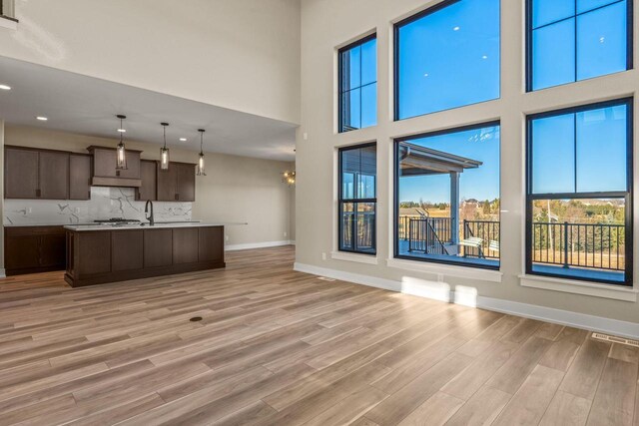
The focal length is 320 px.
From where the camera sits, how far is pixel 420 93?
4.58 metres

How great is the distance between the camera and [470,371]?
2.34 m

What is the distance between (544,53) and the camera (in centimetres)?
353

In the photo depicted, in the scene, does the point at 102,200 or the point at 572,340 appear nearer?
the point at 572,340

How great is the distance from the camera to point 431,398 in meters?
2.01

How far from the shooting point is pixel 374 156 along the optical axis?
516 centimetres

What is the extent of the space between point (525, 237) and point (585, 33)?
7.11 feet

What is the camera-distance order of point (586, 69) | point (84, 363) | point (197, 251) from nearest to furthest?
1. point (84, 363)
2. point (586, 69)
3. point (197, 251)

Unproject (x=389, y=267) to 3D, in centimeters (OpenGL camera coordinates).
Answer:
(104, -81, -479)

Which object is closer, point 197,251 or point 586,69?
point 586,69

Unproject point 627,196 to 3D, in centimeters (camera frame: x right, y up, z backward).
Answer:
(288, 16, -304)

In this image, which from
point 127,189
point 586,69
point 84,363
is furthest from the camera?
point 127,189

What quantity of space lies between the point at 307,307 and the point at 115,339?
1926 millimetres

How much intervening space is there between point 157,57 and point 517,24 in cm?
445

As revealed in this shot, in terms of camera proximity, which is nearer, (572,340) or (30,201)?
(572,340)

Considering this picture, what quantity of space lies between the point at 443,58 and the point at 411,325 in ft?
11.5

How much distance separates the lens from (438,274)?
13.9 ft

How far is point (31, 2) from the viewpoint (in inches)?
139

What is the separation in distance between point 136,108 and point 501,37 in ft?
16.9

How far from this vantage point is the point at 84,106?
4.96 m

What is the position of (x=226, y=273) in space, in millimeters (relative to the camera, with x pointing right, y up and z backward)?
(-1702, -1110, -5922)

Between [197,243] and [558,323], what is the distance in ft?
18.5

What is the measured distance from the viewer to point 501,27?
3.71m
